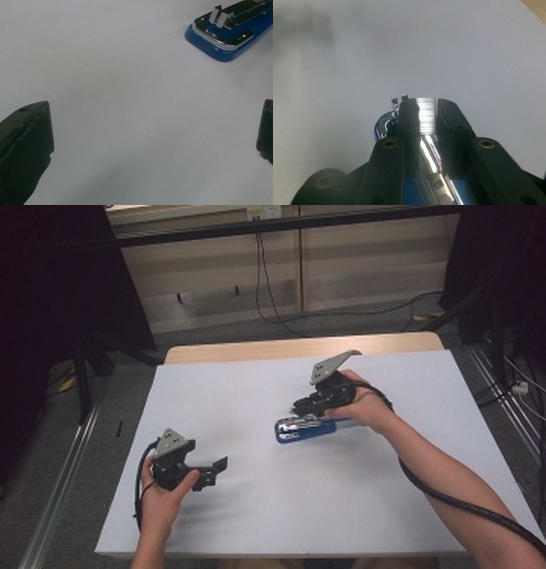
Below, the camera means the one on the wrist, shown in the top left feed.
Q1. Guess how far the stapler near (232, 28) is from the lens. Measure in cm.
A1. 22.0 centimetres

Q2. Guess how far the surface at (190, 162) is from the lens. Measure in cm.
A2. 15.6 centimetres

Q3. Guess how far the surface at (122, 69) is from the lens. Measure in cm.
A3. 20.4 centimetres

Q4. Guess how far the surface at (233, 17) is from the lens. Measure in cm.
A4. 22.0 centimetres

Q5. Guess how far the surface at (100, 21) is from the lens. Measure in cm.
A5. 24.5 centimetres

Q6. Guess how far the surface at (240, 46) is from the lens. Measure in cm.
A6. 22.5 centimetres

